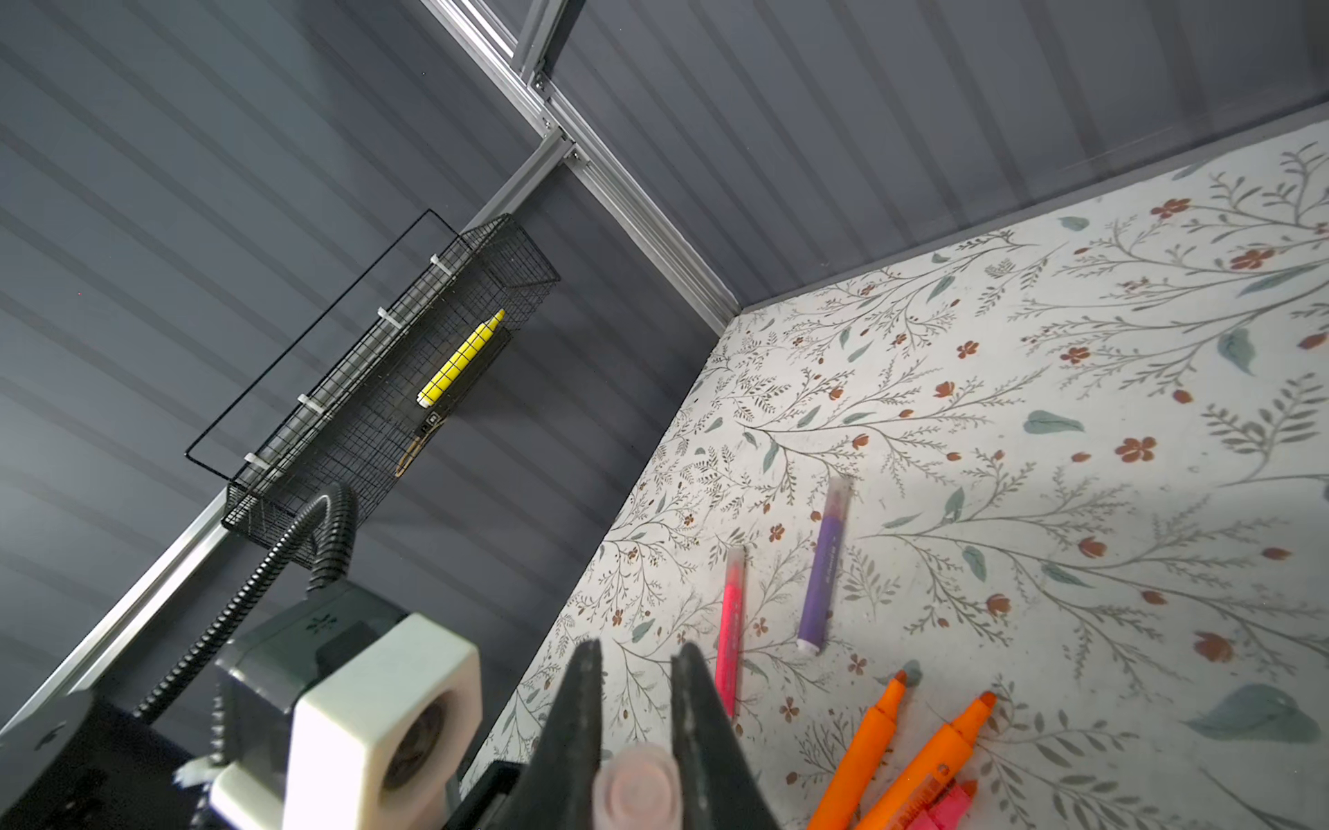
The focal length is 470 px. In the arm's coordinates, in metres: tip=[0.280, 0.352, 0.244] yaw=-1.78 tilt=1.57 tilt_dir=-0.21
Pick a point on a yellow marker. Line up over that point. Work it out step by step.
Yellow marker: at (464, 355)
Where the gripper would land: (647, 672)
Error right in the picture ≈ -0.187 m
Error up in the picture ≈ 0.381 m
Picture right, in the arm's axes = (cos(yaw), sin(yaw)) = (cos(-1.78), sin(-1.78)) = (-0.208, -0.978)
Picture up, in the arm's axes = (-sin(yaw), cos(yaw)) = (0.978, -0.208)
Move = error right × picture right + error up × picture up = -0.187 × (-0.208, -0.978) + 0.381 × (0.978, -0.208) = (0.412, 0.104) m
Goal = tip + move = (0.280, 0.352) + (0.412, 0.104) = (0.692, 0.456) m
Length of the move = √(0.412² + 0.104²) = 0.425 m
Lined up already (within 0.02 m)? 0.425 ≥ 0.02, so no
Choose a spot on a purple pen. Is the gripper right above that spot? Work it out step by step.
Purple pen: at (837, 491)
Where the gripper would land: (647, 672)
Error right in the picture ≈ 0.018 m
Error up in the picture ≈ 0.249 m
Picture right, in the arm's axes = (cos(yaw), sin(yaw)) = (cos(-1.78), sin(-1.78)) = (-0.208, -0.978)
Picture up, in the arm's axes = (-sin(yaw), cos(yaw)) = (0.978, -0.208)
Move = error right × picture right + error up × picture up = 0.018 × (-0.208, -0.978) + 0.249 × (0.978, -0.208) = (0.240, -0.069) m
Goal = tip + move = (0.280, 0.352) + (0.240, -0.069) = (0.520, 0.283) m
Length of the move = √(0.240² + (-0.069)²) = 0.250 m
Lined up (within 0.02 m)? 0.250 ≥ 0.02, so no
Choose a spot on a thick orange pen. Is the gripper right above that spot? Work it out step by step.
Thick orange pen: at (860, 762)
Where the gripper would land: (647, 672)
Error right in the picture ≈ -0.043 m, after correcting for the viewing angle (in raw pixels, the point is right of the landing spot)
Error up in the picture ≈ 0.083 m, after correcting for the viewing angle (in raw pixels, the point is below the landing spot)
Picture right, in the arm's axes = (cos(yaw), sin(yaw)) = (cos(-1.78), sin(-1.78)) = (-0.208, -0.978)
Picture up, in the arm's axes = (-sin(yaw), cos(yaw)) = (0.978, -0.208)
Move = error right × picture right + error up × picture up = -0.043 × (-0.208, -0.978) + 0.083 × (0.978, -0.208) = (0.090, 0.025) m
Goal = tip + move = (0.280, 0.352) + (0.090, 0.025) = (0.370, 0.377) m
Length of the move = √(0.090² + 0.025²) = 0.093 m
Lined up (within 0.02 m)? 0.093 ≥ 0.02, so no
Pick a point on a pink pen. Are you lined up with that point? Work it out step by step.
Pink pen: at (736, 560)
Where the gripper would land: (647, 672)
Error right in the picture ≈ -0.089 m, after correcting for the viewing angle (in raw pixels, the point is right of the landing spot)
Error up in the picture ≈ 0.256 m
Picture right, in the arm's axes = (cos(yaw), sin(yaw)) = (cos(-1.78), sin(-1.78)) = (-0.208, -0.978)
Picture up, in the arm's axes = (-sin(yaw), cos(yaw)) = (0.978, -0.208)
Move = error right × picture right + error up × picture up = -0.089 × (-0.208, -0.978) + 0.256 × (0.978, -0.208) = (0.269, 0.034) m
Goal = tip + move = (0.280, 0.352) + (0.269, 0.034) = (0.549, 0.386) m
Length of the move = √(0.269² + 0.034²) = 0.271 m
Lined up (within 0.02 m)? 0.271 ≥ 0.02, so no
